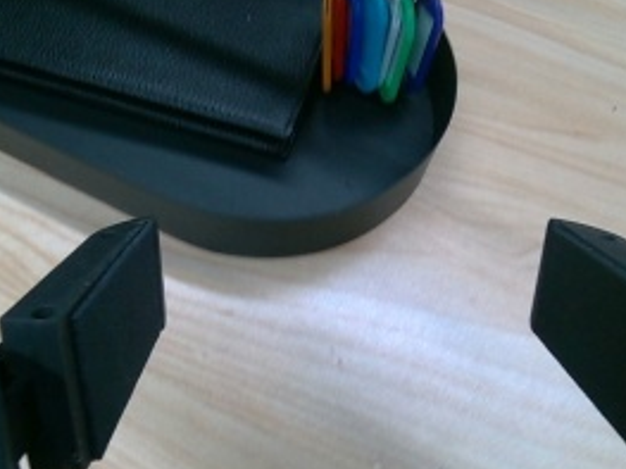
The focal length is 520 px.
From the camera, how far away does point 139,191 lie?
0.175 metres

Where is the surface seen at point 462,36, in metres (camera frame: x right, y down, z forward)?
(0.077, -0.102, 0.266)

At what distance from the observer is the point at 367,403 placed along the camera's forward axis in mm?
173

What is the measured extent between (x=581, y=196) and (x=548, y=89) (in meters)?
0.063

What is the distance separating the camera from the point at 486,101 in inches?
9.65

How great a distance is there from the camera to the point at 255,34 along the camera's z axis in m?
0.222

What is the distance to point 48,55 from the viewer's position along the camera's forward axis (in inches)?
8.07

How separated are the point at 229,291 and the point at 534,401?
113 mm

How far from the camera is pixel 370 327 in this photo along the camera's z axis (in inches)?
7.31

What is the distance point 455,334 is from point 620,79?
0.171 m

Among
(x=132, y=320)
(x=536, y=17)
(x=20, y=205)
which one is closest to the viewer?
(x=132, y=320)

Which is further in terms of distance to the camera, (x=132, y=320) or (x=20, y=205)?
(x=20, y=205)

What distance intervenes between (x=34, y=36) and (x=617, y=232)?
254 mm

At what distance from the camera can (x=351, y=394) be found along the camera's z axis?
0.174 m

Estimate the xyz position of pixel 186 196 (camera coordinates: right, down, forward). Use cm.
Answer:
(-5.0, -1.5, 20.3)

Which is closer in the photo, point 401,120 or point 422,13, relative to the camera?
point 422,13

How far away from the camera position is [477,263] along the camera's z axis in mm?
202

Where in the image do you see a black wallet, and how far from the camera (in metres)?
(113, 29), 0.214 metres
